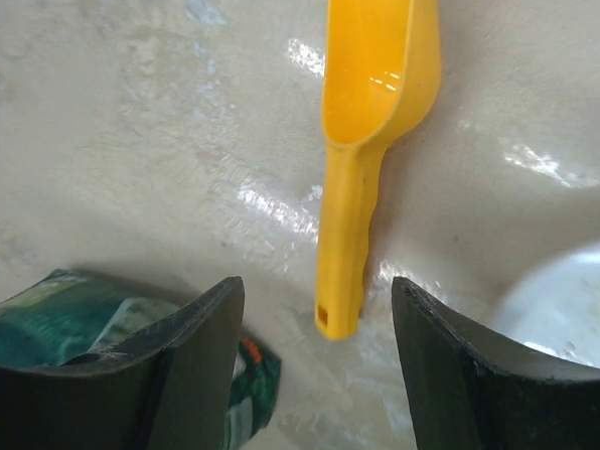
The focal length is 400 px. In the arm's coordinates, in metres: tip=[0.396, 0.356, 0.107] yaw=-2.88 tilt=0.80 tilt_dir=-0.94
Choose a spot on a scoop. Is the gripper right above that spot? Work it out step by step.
Scoop: at (383, 56)
Spot straight below the gripper: (364, 252)
Offset right in the picture ≈ 0.009 m
Offset up in the picture ≈ 0.102 m
Picture right, in the arm's axes = (cos(yaw), sin(yaw)) = (cos(-2.88), sin(-2.88)) = (-0.966, -0.259)
Picture up, in the arm's axes = (-sin(yaw), cos(yaw)) = (0.259, -0.966)
Move = offset right × picture right + offset up × picture up = 0.009 × (-0.966, -0.259) + 0.102 × (0.259, -0.966) = (0.018, -0.101) m
Goal = tip + move = (0.396, 0.356) + (0.018, -0.101) = (0.414, 0.255) m
Distance to move = √(0.018² + (-0.101)²) = 0.103 m
Lined up (within 0.02 m)? 0.103 ≥ 0.02, so no
